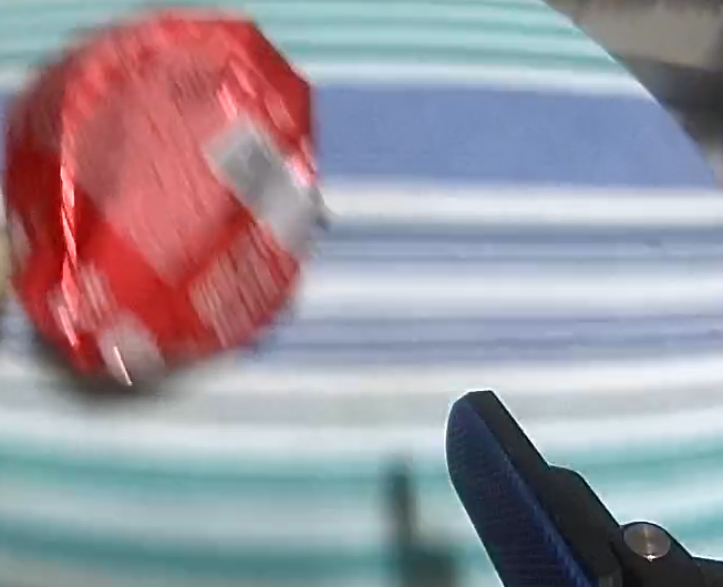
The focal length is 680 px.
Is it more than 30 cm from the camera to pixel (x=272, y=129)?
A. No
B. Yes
A.
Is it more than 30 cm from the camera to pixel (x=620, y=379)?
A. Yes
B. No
B.
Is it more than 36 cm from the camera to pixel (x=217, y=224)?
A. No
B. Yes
A.
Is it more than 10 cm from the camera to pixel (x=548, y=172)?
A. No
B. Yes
B.
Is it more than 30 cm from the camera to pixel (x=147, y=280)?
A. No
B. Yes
A.
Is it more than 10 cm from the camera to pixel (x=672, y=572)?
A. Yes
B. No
B.
